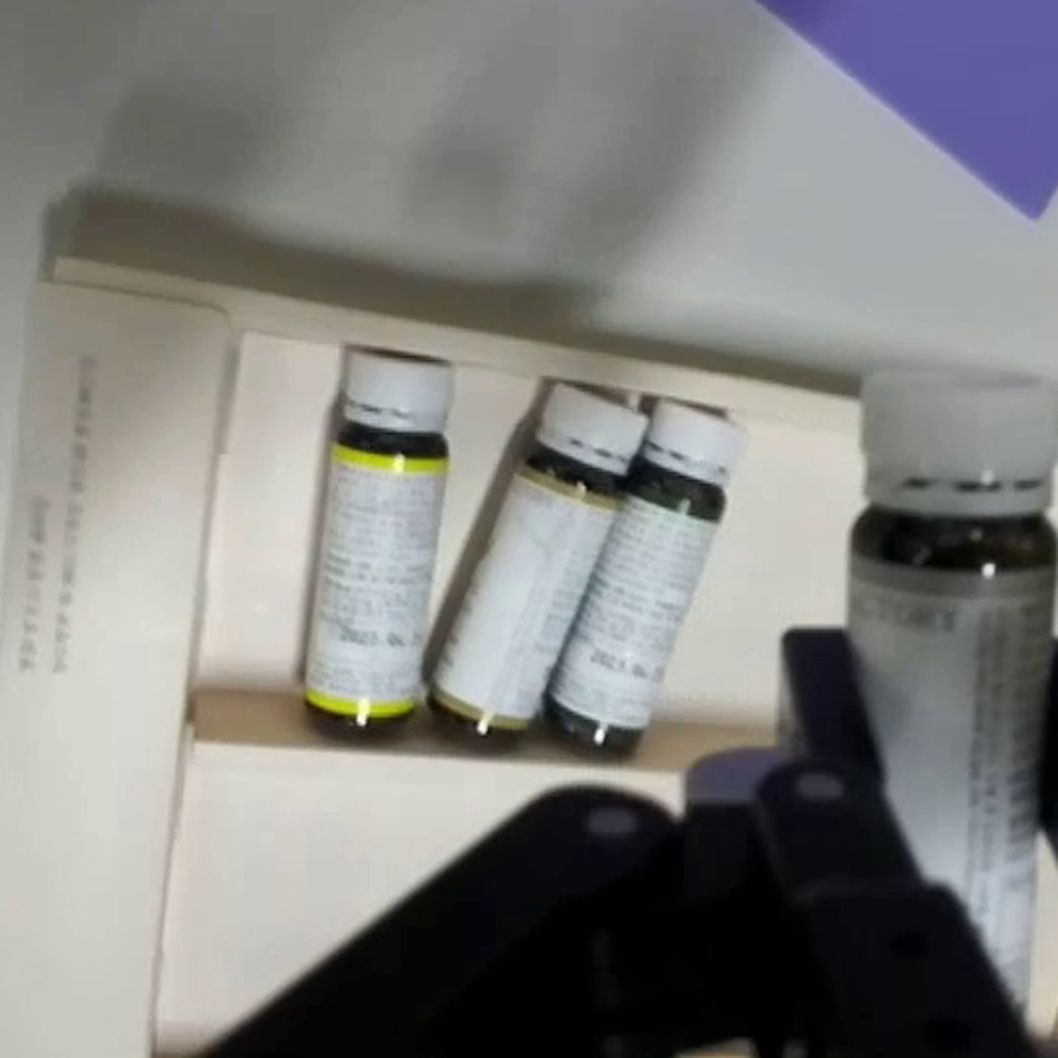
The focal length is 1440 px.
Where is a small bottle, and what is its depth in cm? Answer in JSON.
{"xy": [958, 594], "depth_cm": 15.2}
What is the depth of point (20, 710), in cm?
27.8
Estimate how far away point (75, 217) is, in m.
0.285
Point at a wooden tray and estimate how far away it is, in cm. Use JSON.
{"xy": [85, 720], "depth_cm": 28.2}
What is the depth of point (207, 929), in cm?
32.4
